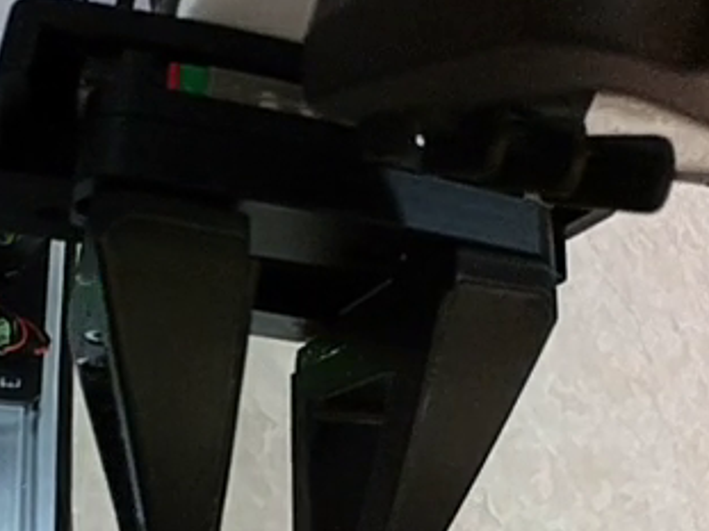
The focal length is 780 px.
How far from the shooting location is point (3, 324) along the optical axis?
38.3 centimetres

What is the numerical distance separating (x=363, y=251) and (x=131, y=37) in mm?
44

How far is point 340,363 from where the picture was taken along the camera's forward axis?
13.4 cm

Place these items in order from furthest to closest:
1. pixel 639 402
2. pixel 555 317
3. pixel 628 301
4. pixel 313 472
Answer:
pixel 628 301 → pixel 639 402 → pixel 313 472 → pixel 555 317

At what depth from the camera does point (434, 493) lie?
10.7cm

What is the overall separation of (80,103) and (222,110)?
0.02m

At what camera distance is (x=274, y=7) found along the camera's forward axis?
0.327ft

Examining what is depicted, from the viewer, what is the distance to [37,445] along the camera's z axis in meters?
0.38

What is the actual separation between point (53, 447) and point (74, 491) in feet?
0.09

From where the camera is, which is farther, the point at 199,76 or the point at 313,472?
the point at 313,472

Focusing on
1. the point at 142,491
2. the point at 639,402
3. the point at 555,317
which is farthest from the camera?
the point at 639,402

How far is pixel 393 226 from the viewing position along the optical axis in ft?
0.35

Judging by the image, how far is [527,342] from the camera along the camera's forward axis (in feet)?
0.36

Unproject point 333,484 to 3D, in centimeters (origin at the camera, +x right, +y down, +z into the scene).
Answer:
(-0.3, 3.7, 13.0)

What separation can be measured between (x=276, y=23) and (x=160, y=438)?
0.06m

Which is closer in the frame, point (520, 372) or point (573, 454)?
point (520, 372)

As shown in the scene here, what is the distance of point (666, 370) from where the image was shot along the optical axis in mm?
622

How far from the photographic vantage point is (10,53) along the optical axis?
0.10m

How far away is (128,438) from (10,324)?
333mm

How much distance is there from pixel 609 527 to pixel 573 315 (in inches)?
6.51

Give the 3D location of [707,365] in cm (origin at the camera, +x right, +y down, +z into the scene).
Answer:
(32.0, 8.4, 65.2)

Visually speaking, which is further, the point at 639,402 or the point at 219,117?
the point at 639,402

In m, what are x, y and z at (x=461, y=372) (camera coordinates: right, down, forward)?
(0.015, 0.015, 0.108)
